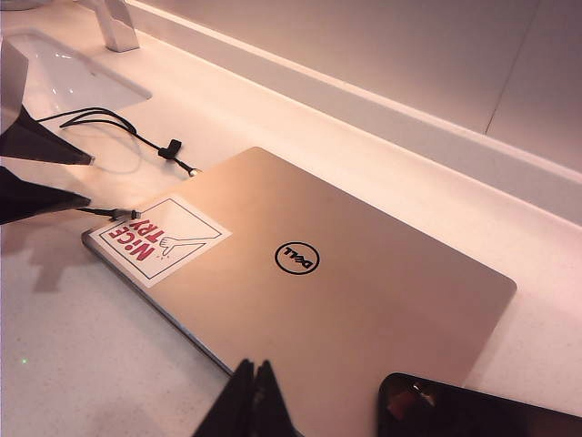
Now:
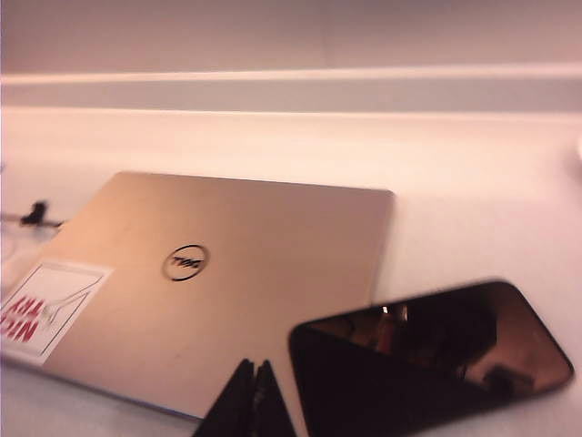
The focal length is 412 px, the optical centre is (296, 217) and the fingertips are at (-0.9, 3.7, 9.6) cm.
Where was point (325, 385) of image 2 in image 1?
out of view
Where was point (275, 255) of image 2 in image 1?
[382, 292]
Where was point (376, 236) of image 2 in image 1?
[489, 321]
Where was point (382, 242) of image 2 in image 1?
[492, 330]
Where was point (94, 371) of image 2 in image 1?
[191, 317]
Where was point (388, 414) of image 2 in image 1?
out of view
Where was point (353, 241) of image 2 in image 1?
[464, 315]
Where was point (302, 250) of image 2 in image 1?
[411, 301]
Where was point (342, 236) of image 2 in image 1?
[455, 305]
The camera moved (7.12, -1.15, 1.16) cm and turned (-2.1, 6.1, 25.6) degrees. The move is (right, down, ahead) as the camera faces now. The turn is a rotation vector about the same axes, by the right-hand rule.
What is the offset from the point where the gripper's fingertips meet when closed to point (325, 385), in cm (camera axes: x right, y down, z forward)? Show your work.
In image 1: out of view, so can't triangulate
Depth by eye ~ 25.8 cm
Right of the camera = (x - centre x) * depth / focal length = (325 - 296) * 25.8 / 412 = 1.8 cm
Down from the camera = (y - centre y) * depth / focal length = (385 - 217) * 25.8 / 412 = 10.5 cm
From the fingertips = (right, down, depth) - fingertips = (1.8, 10.5, 25.8) - (-0.9, 3.7, 9.6) = (2.7, 6.8, 16.2) cm
Between the fingers? no
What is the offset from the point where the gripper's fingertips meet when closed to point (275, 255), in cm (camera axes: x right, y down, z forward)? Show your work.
In image 1: (382, 292)
Lens distortion: small
With the camera's turn undone = (382, 292) rotated by (2.1, -6.1, -25.6) degrees = (358, 242)
Disparity in x = 358 - 275 = 83 px
Pixels from centre = 358 - 296 = 62 px
Depth = (focal length * move right - pixels from centre * move ahead) / disparity = (412 * 7.12 - 62 * 1.16) / 83 = (2933.44 - 71.92) / 83 = 2861.52 / 83 = 34.5 cm
Right of the camera = (x - centre x) * depth / focal length = (275 - 296) * 34.5 / 412 = -1.8 cm
Down from the camera = (y - centre y) * depth / focal length = (255 - 217) * 34.5 / 412 = 3.2 cm
From the fingertips = (right, down, depth) - fingertips = (-1.8, 3.2, 34.5) - (-0.9, 3.7, 9.6) = (-0.9, -0.5, 24.9) cm
Between the fingers? no
